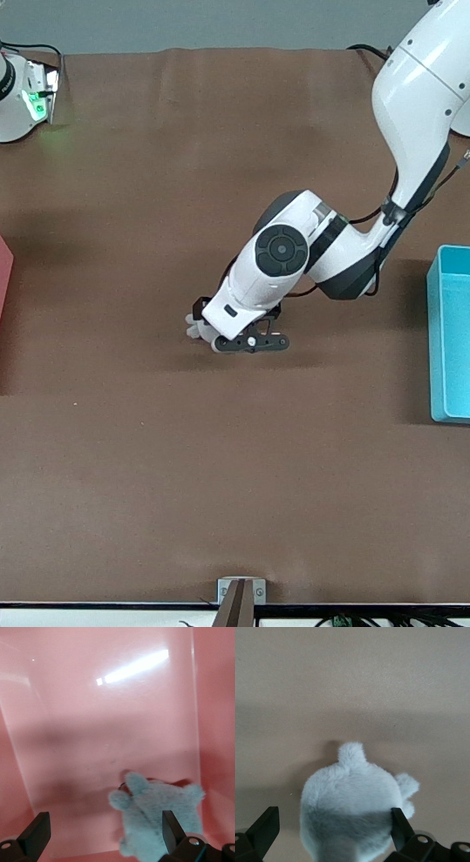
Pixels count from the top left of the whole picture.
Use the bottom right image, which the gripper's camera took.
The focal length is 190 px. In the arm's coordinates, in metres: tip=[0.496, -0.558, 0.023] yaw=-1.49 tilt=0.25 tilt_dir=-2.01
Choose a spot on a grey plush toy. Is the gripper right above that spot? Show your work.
Grey plush toy: pixel (352, 810)
Spot straight below the gripper: (334, 818)
Gap right in the picture ≈ 0.011 m
Gap up in the picture ≈ 0.018 m
Picture right, in the arm's axes = (cos(yaw), sin(yaw)) = (cos(-1.49), sin(-1.49)) = (0.081, -0.997)
Picture up, in the arm's axes = (-sin(yaw), cos(yaw)) = (0.997, 0.081)
Move = gap right * picture right + gap up * picture up = 0.011 * (0.081, -0.997) + 0.018 * (0.997, 0.081) = (0.019, -0.010) m
Goal = tip + move = (0.496, -0.558) + (0.019, -0.010) = (0.515, -0.568) m
Length of the move = sqrt(0.019^2 + (-0.010)^2) = 0.021 m
Lined up (within 0.02 m)? 0.021 >= 0.02, so no
